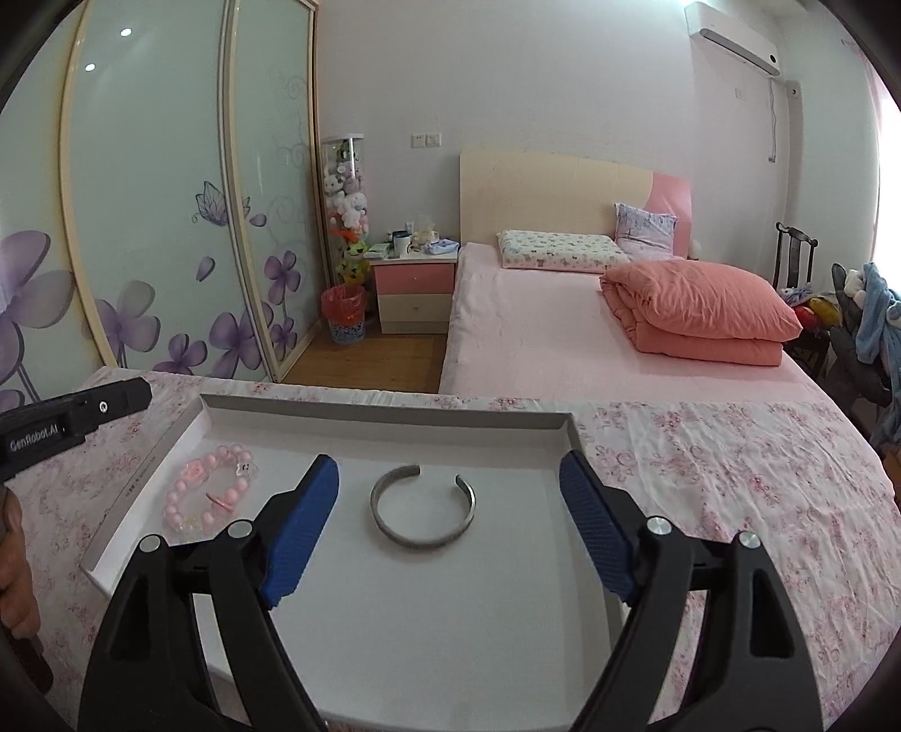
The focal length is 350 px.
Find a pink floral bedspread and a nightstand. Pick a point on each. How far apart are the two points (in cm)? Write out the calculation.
Pink floral bedspread: at (711, 451), depth ≈ 23.6 cm
Nightstand: at (414, 288), depth ≈ 184.8 cm
Difference in the image plane ≈ 64.8 cm
Depth difference = 184.8 - 23.6 = 161.2 cm
Straight-line distance = √(difference in the image plane² + depth difference²) = √(64.8² + 161.2²) = 173.7 cm
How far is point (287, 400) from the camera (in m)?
0.26
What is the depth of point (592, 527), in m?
0.08
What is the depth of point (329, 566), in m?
0.17
